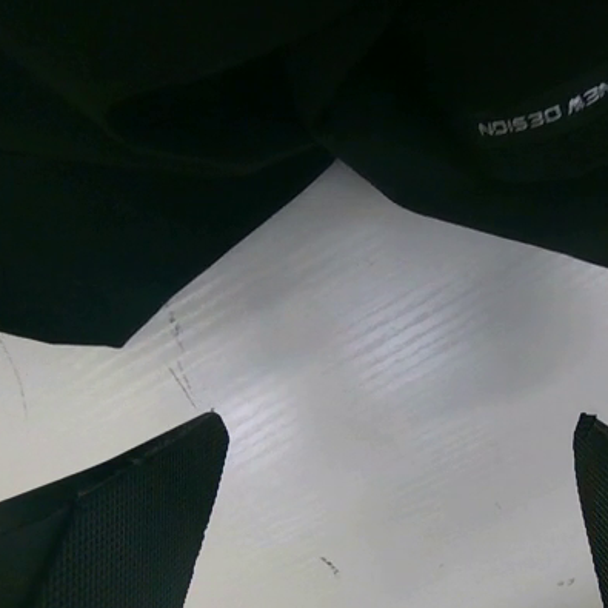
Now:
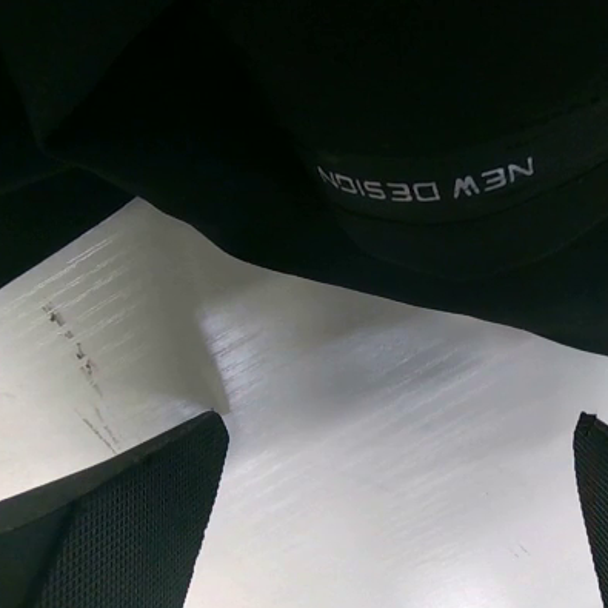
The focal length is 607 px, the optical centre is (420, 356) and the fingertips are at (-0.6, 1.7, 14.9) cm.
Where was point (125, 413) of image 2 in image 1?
[197, 364]
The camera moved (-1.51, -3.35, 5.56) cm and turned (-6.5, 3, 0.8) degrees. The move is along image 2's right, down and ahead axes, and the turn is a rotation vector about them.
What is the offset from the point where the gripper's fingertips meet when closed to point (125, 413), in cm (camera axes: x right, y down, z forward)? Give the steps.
Same point in image 1: (197, 364)
Lens distortion: small
With the camera's turn undone = (197, 364) rotated by (6.5, -3, -0.8) degrees = (159, 298)
Shift in y = 298 - 413 = -115 px
Pixels from centre = 298 - 356 = -58 px
Depth = (focal length * move down - pixels from centre * move ahead) / shift = (607 * (-3.35) - (-58) * 5.56) / (-115) = (-2033.45 - (-322.48)) / (-115) = -1710.97 / (-115) = 14.9 cm
Right of the camera = (x - centre x) * depth / focal length = (125 - 420) * 14.9 / 607 = -7.2 cm
Down from the camera = (y - centre y) * depth / focal length = (413 - 356) * 14.9 / 607 = 1.4 cm
From the fingertips = (right, down, depth) - fingertips = (-7.2, 1.4, 14.9) - (-0.6, 1.7, 14.9) = (-6.6, -0.3, 0.0) cm
Would the fingertips close on that exact spot? no
